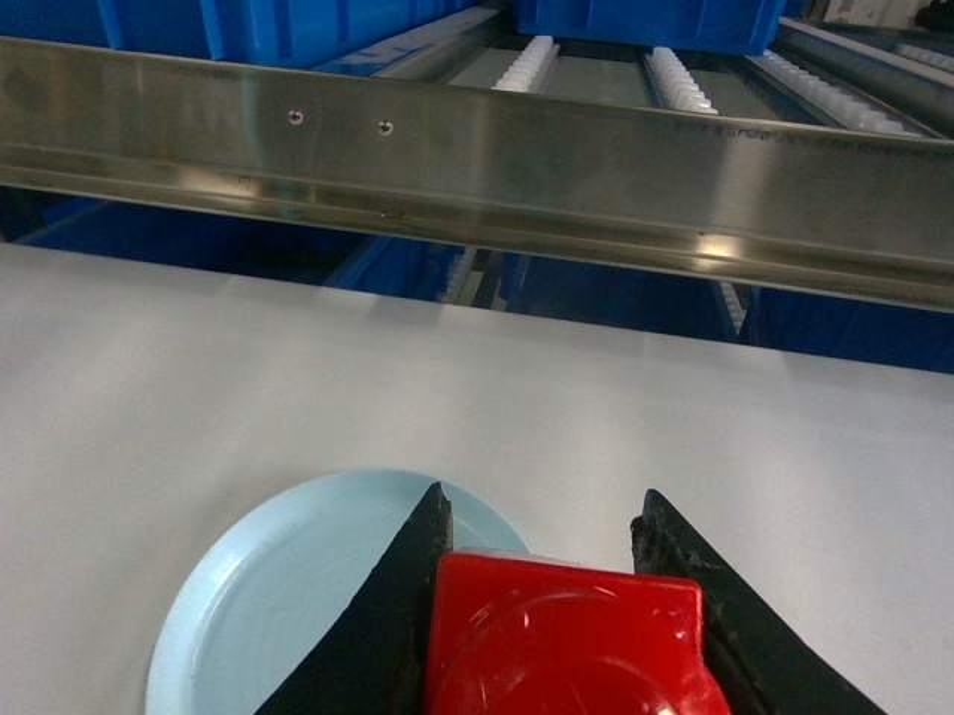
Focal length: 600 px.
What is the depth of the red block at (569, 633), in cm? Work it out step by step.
Actual size ≈ 3.1 cm
Endpoints: (430, 633), (702, 633)
Size in the image = 702 - 430 = 272 px
Depth = focal length · actual size / size in the image = 600 · 3.1 / 272 = 6.8 cm
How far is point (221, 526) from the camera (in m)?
0.328
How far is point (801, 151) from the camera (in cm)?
32.9
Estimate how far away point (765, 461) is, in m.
0.384
